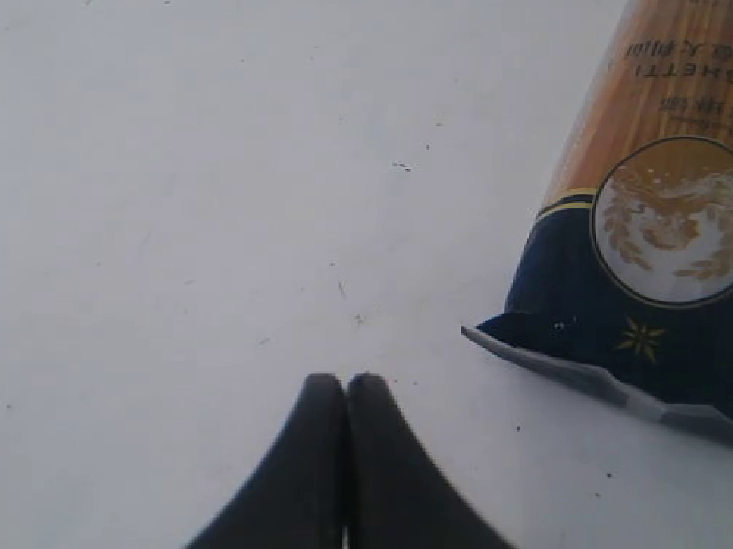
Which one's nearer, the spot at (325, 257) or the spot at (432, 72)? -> the spot at (325, 257)
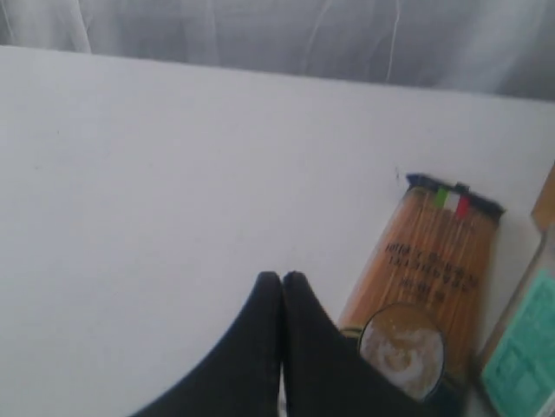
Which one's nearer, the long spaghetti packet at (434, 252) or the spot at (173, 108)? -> the long spaghetti packet at (434, 252)
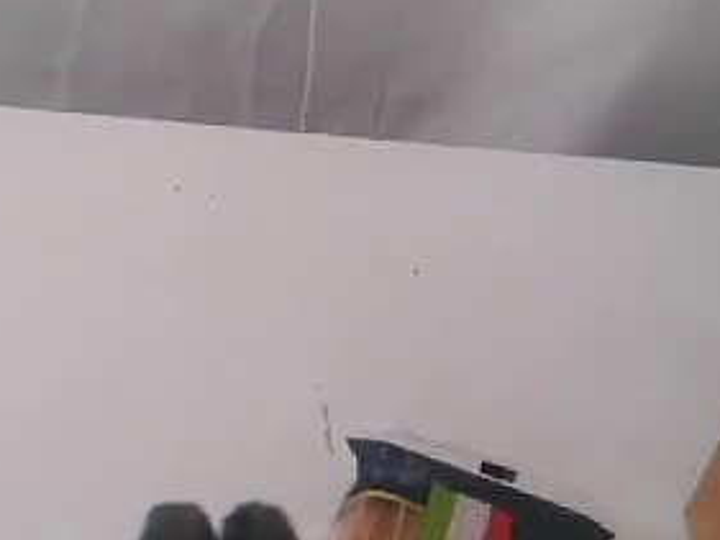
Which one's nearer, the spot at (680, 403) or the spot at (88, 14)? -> the spot at (680, 403)
